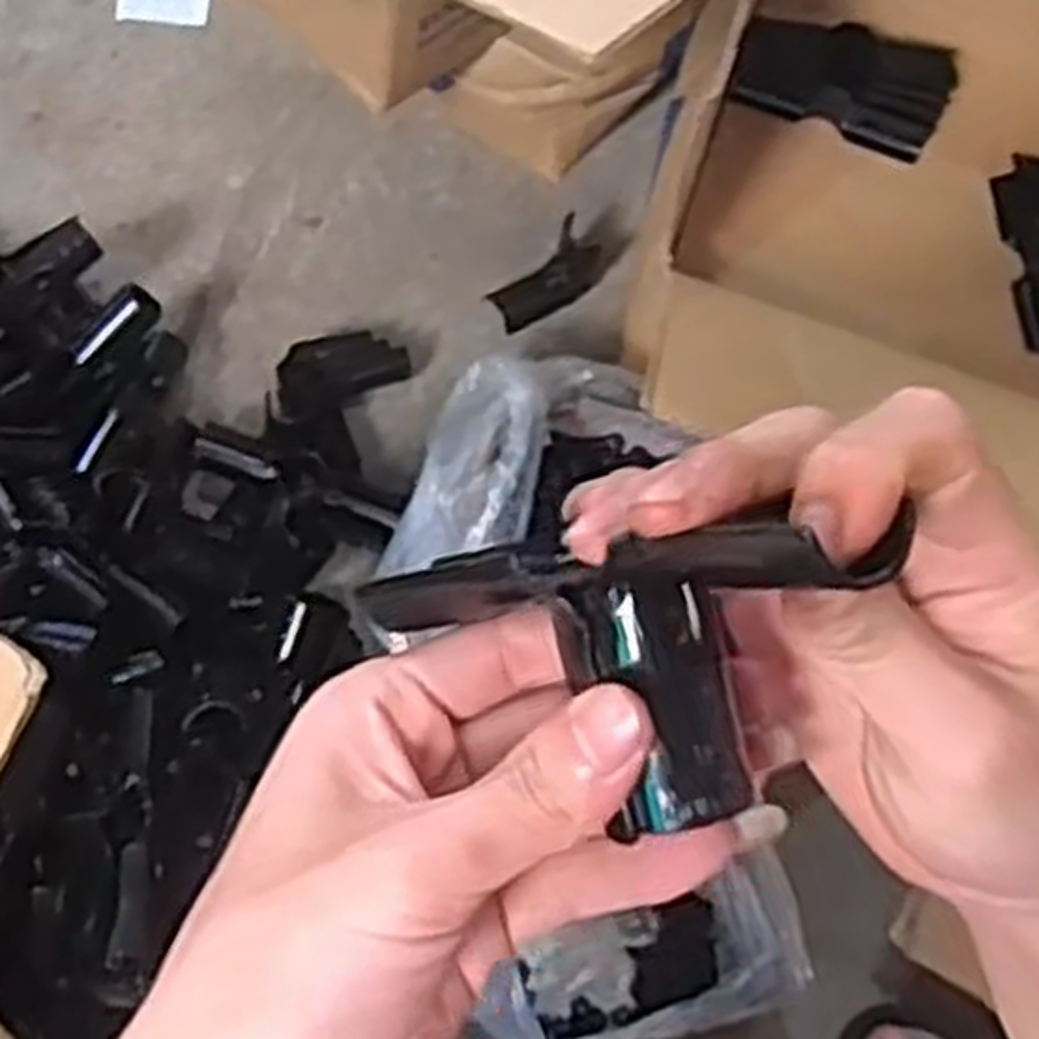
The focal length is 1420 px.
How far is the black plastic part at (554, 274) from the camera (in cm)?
91.7
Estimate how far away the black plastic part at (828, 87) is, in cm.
94.5
